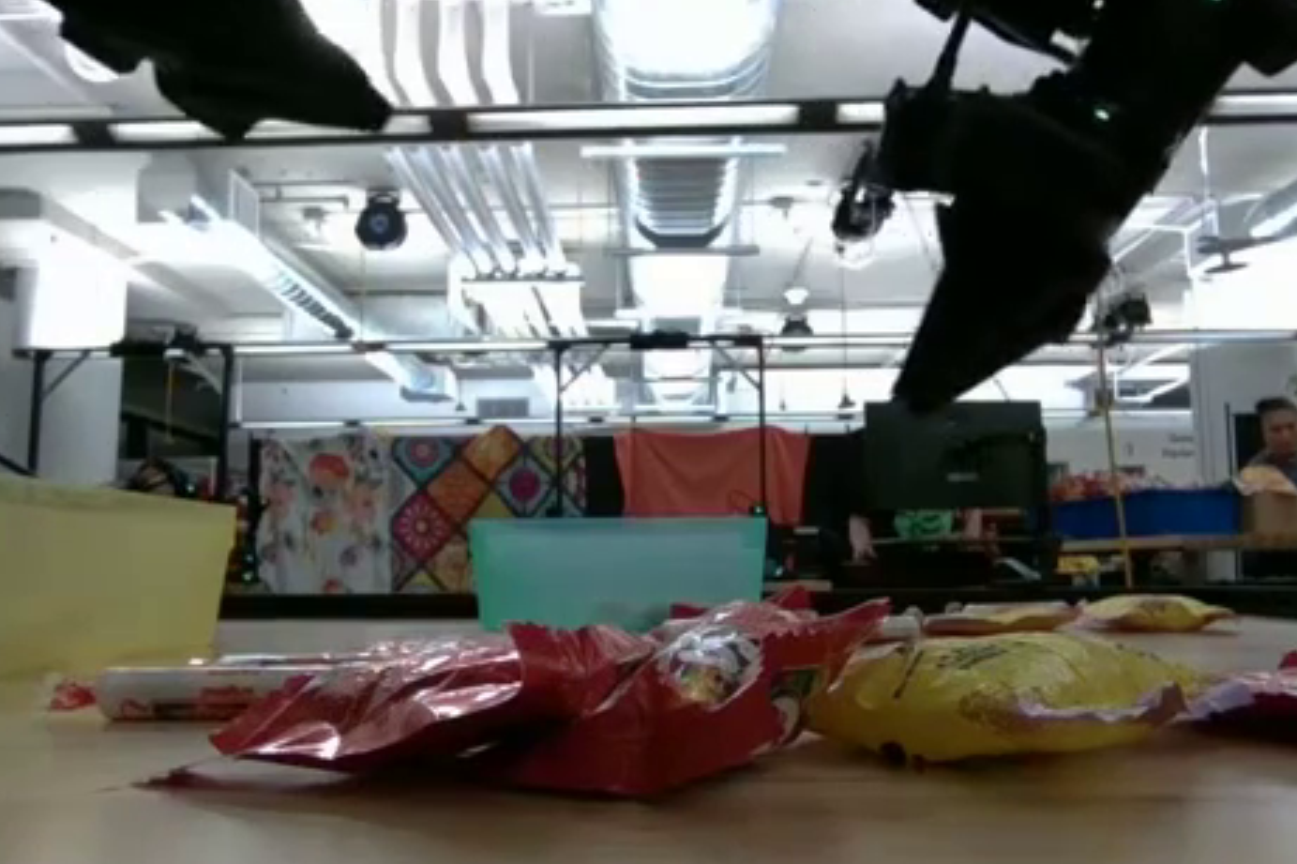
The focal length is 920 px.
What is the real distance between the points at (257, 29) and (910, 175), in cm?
28.7
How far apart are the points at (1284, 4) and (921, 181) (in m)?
0.15
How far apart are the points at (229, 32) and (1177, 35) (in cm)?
34.8
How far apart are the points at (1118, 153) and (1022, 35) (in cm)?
7.4
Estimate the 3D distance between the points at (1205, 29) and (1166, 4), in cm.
1.8
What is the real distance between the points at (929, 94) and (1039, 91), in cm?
4.6
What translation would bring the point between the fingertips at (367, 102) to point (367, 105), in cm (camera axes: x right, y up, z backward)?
-0.2, 0.2, -0.8
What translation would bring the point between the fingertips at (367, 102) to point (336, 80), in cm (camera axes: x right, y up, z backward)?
-0.6, 0.2, 1.4
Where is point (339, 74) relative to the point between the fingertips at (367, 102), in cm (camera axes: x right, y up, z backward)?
-0.5, 0.3, 1.4
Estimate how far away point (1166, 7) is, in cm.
36.2
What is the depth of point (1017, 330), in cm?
41.6
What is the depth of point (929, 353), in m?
0.38
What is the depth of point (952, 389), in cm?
41.8
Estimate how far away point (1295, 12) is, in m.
0.36
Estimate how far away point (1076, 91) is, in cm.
37.4
